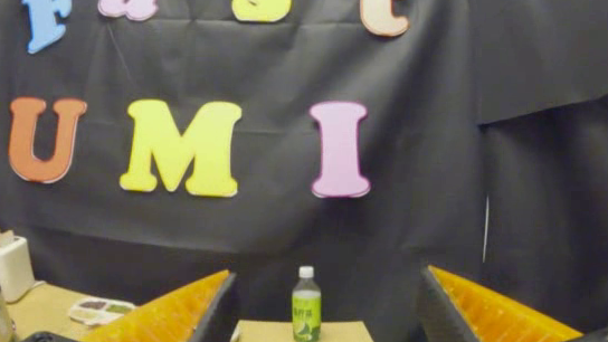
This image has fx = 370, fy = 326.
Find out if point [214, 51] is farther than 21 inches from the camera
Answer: yes
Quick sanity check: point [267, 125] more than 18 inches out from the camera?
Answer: yes
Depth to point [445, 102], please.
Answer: 42.0 inches
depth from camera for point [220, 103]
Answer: 41.4 inches
